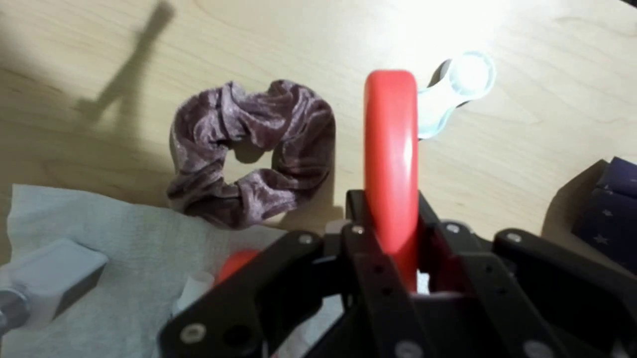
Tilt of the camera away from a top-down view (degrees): 9
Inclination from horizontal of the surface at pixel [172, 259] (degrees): 1
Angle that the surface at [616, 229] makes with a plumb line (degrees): 21
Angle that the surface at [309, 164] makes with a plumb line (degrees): 83
